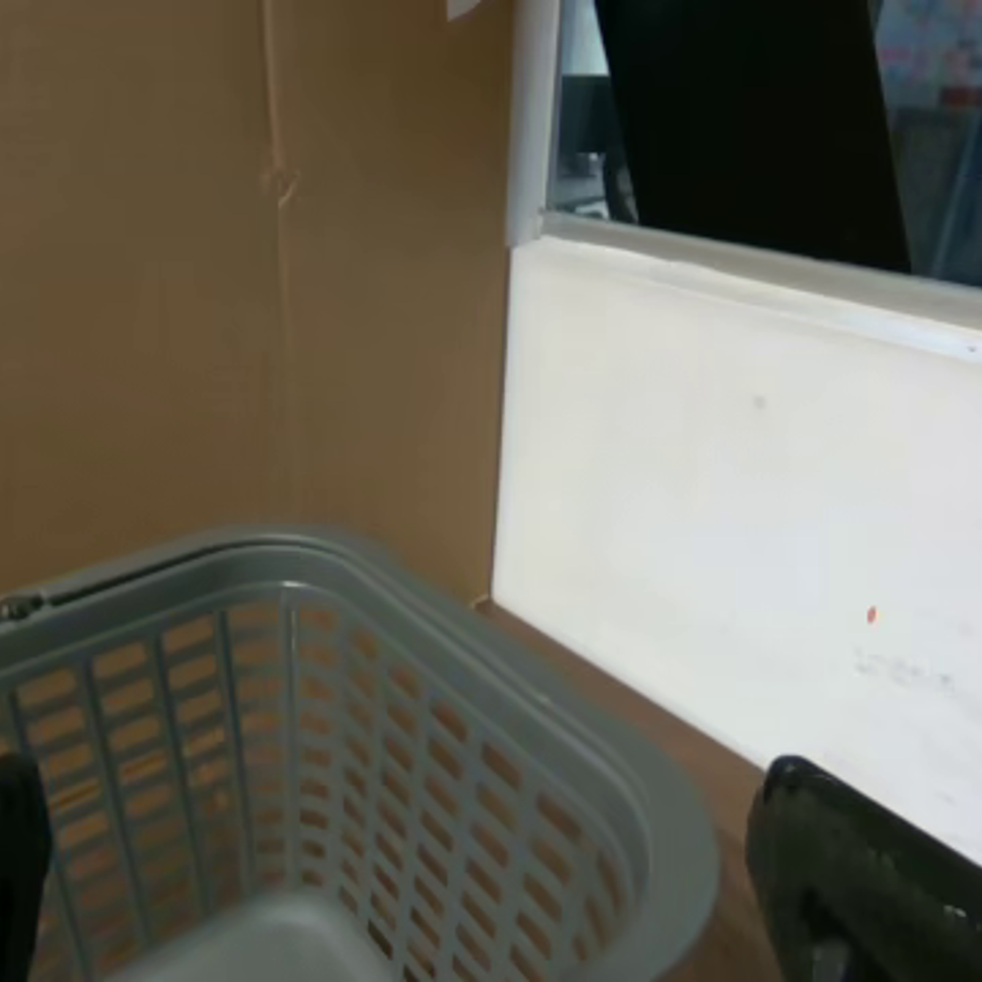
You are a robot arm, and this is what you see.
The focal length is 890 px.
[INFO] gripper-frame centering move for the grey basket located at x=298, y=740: left 2.1 in, then down 10.7 in
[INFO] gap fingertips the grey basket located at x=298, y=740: 16.5 in
